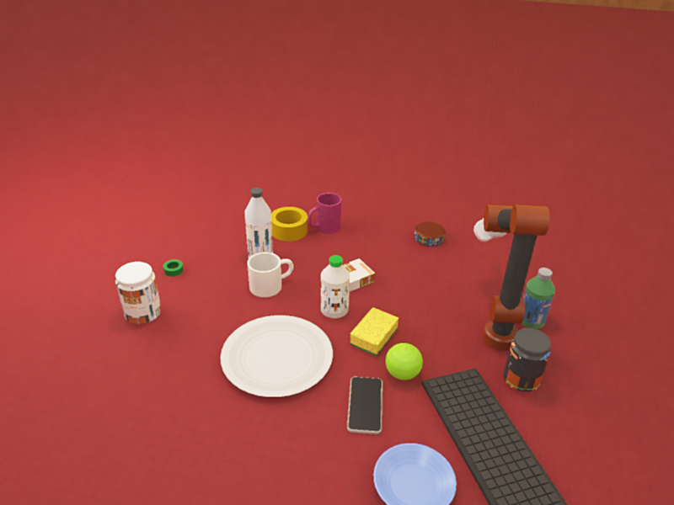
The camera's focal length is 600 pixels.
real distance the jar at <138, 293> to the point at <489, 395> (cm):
80
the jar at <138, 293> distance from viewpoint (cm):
137
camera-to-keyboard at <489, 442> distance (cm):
116
